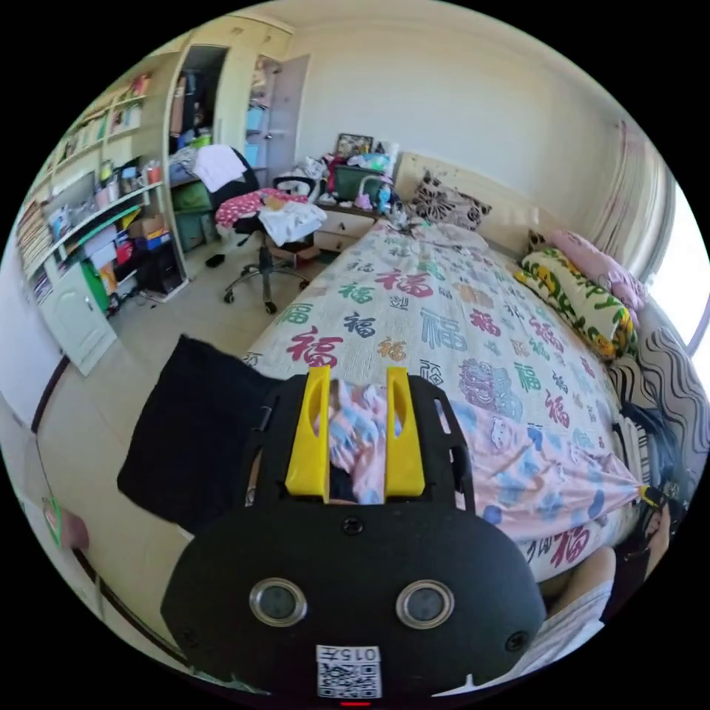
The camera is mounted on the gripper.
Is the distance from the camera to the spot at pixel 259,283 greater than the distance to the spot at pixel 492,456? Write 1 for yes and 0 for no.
1
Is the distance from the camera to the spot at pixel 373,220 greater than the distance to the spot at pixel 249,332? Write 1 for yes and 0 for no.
1
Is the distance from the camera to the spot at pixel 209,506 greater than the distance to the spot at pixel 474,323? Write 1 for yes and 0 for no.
0
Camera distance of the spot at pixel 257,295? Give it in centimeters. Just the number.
126.2
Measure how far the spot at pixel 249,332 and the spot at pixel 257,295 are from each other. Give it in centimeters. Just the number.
35.9
